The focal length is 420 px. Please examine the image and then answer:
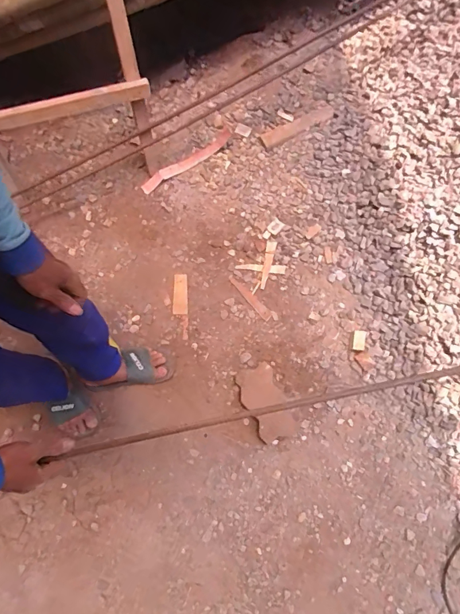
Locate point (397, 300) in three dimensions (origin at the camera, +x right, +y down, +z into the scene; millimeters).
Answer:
(503, -18, 1256)

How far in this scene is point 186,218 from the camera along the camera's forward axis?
4.536ft

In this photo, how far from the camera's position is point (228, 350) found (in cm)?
123.5

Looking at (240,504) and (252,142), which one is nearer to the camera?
(240,504)

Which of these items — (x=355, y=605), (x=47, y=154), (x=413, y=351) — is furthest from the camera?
(x=47, y=154)

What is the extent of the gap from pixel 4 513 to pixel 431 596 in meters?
1.066

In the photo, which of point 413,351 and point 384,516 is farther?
point 413,351

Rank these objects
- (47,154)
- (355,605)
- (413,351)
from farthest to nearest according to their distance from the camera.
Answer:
(47,154)
(413,351)
(355,605)

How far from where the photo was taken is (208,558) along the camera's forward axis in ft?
3.403

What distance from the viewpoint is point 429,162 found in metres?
1.273

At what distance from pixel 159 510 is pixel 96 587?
217 millimetres

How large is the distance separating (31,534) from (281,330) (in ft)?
2.776

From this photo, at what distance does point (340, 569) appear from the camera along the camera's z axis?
1033 mm

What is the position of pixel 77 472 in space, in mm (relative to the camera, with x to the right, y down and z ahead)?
(-404, 439, 1107)

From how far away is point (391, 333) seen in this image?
124.4cm

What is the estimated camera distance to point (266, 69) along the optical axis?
1.505 metres

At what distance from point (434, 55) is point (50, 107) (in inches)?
47.67

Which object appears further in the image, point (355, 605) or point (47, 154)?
point (47, 154)

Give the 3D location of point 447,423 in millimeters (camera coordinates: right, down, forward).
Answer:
(596, 320, 1143)

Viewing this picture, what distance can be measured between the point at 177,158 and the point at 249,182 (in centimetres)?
26.1

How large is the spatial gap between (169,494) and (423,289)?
916mm

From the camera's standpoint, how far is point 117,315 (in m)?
1.272

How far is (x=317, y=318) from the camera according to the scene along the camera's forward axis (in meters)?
1.284
